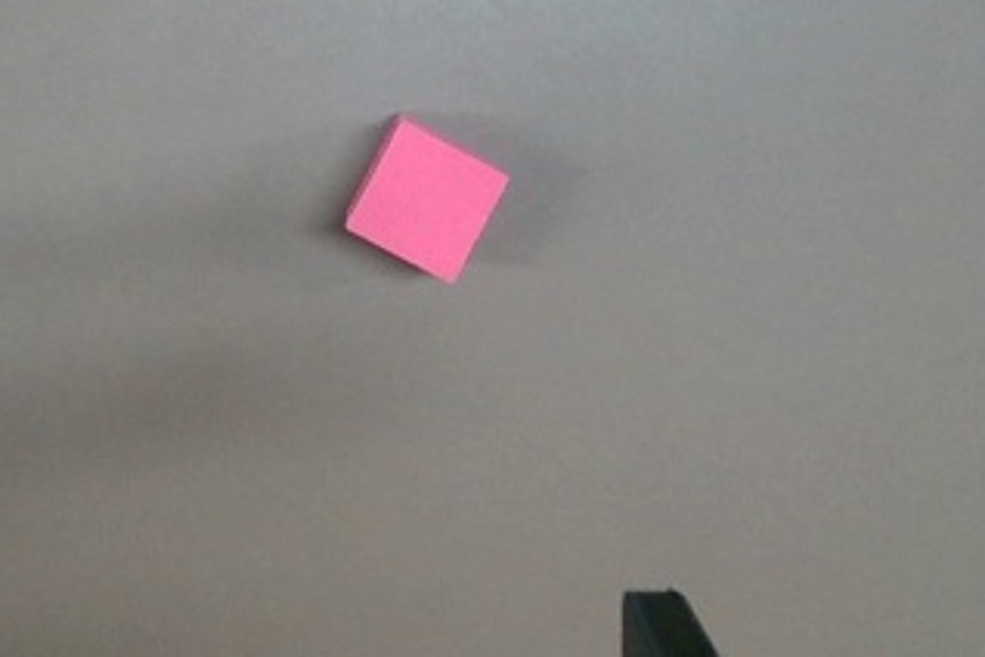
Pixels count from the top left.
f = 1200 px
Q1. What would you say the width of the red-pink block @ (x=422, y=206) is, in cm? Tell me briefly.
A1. The breadth of the red-pink block @ (x=422, y=206) is about 6.2 centimeters.

